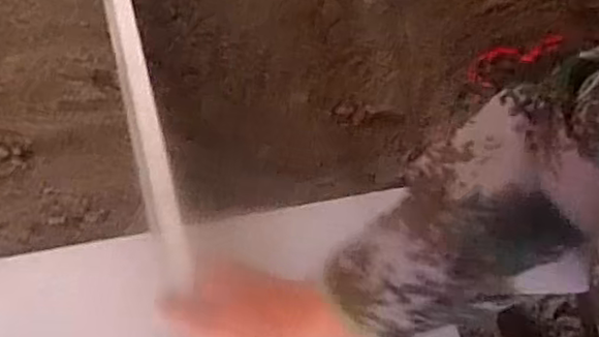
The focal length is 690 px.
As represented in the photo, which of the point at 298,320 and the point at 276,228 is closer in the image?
the point at 298,320

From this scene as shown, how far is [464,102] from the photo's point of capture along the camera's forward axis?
27.78 inches

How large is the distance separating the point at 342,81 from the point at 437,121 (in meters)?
0.11

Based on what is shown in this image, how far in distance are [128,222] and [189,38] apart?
0.23 metres

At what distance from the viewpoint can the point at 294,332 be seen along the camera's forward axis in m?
0.51

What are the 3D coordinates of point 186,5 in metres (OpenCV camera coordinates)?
(-0.130, -0.187, 0.785)

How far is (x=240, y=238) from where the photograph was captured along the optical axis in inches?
24.91

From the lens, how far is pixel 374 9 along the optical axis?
0.78 metres

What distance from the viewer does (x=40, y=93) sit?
0.73 meters

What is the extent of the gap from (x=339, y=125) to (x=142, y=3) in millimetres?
273

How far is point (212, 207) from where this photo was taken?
0.64m

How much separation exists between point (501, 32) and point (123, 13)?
1.345ft

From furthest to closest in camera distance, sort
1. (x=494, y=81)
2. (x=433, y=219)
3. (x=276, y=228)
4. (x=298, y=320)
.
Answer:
(x=494, y=81)
(x=276, y=228)
(x=298, y=320)
(x=433, y=219)

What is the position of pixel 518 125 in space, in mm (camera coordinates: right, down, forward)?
(142, -28, 448)

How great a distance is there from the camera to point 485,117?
47.6 cm

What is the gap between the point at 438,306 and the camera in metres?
0.48

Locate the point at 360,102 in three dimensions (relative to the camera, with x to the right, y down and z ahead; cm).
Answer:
(6.4, -6.8, 71.4)

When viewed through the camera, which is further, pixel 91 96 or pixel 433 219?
pixel 91 96

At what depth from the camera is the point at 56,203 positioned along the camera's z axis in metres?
0.67

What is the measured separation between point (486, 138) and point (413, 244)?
8.8 cm

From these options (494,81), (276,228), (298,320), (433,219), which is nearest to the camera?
(433,219)

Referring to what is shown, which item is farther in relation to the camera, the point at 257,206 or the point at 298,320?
the point at 257,206

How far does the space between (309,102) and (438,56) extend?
152mm
